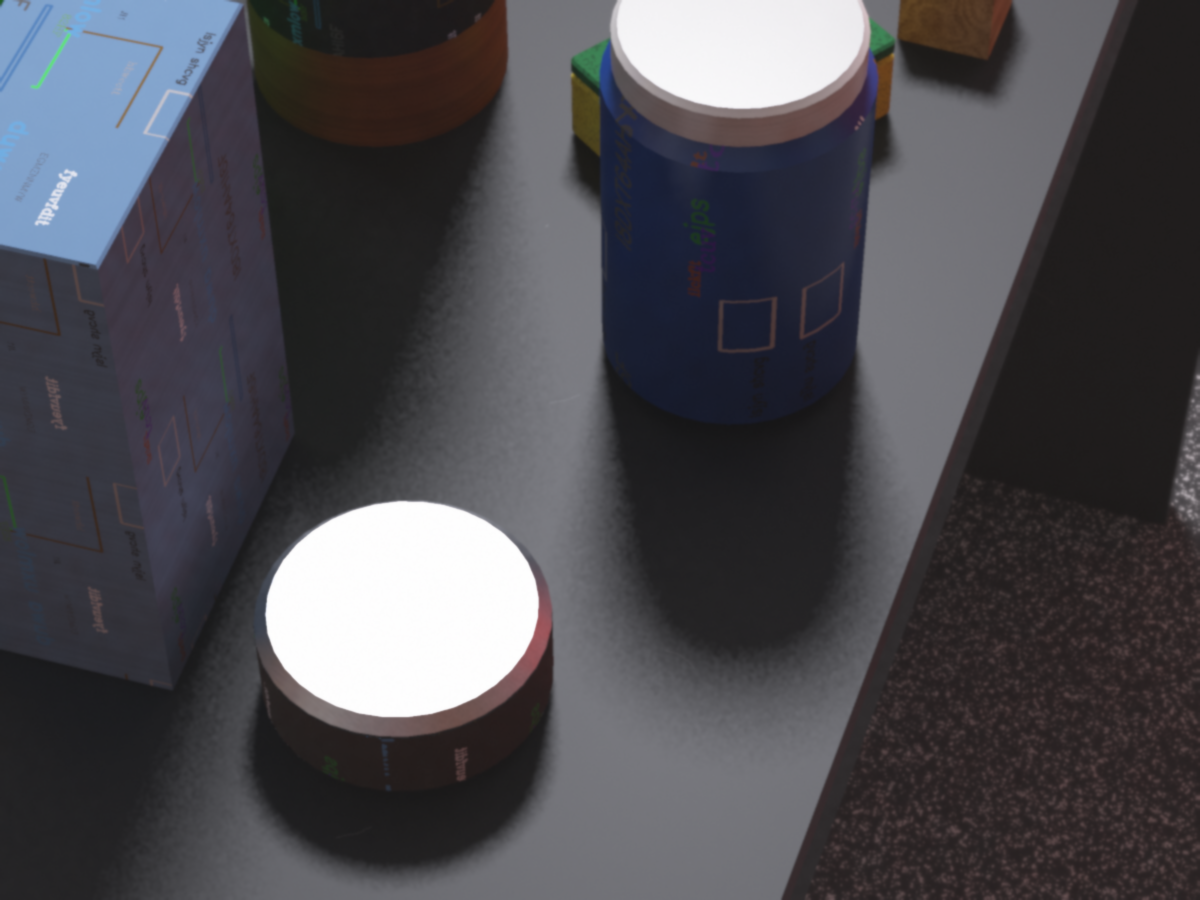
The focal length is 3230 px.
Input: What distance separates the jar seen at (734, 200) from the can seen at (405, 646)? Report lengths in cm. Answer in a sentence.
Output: My estimate is 15.8 cm.
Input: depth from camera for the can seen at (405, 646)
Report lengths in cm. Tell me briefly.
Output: Looks like 90.9 cm.
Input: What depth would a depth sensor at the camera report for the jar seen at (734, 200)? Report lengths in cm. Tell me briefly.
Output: Roughly 92.7 cm from the viewpoint.
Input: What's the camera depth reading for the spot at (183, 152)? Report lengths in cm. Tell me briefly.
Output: 85.2 cm or so.
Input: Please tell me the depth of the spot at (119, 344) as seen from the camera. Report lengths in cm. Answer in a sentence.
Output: The depth is 83.5 cm.
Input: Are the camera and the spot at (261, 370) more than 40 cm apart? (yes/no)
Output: Yes.
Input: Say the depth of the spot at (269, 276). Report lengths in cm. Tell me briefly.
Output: Estimated at 94.7 cm.
